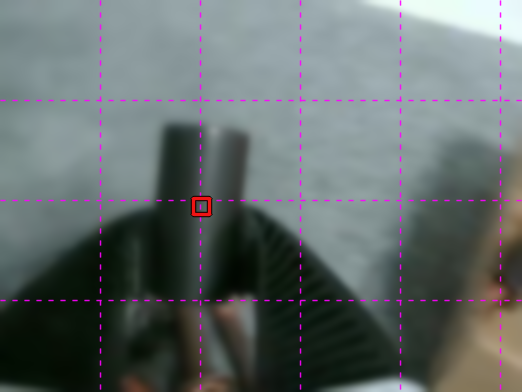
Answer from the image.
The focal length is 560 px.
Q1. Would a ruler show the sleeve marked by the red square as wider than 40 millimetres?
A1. No

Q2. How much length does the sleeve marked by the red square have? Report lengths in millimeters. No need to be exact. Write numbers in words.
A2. Thirty-eight millimetres

